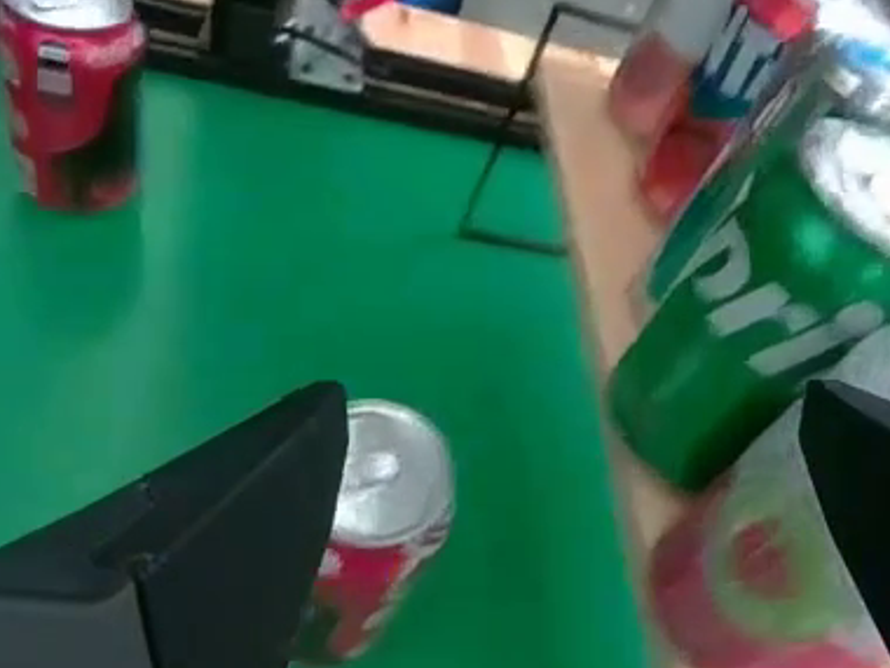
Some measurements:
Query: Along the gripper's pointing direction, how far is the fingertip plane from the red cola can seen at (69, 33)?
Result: Approximately 27 cm.
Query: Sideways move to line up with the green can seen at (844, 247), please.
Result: Estimate: 7 cm to the right.
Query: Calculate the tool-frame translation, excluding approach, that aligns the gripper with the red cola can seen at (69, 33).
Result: Move 22 cm to the left and 4 cm up to align with the red cola can seen at (69, 33).
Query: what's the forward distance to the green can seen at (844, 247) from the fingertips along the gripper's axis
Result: 8 cm along the approach axis.
